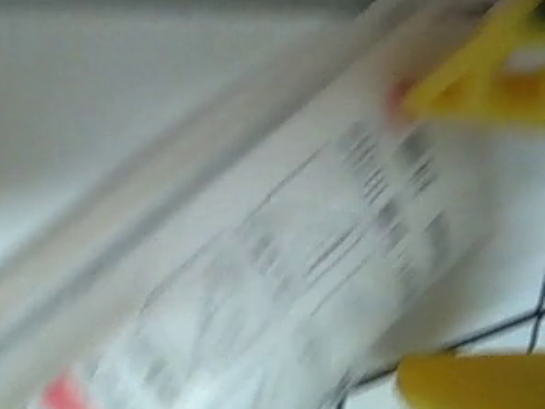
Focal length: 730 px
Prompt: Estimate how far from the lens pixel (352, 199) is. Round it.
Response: 0.18m

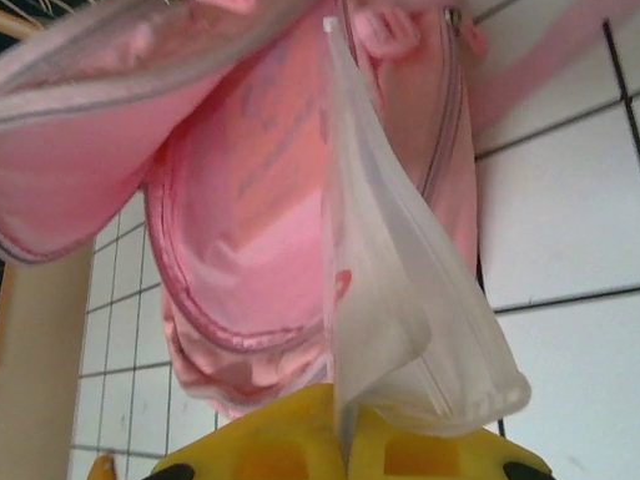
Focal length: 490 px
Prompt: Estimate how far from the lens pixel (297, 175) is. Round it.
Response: 0.34m

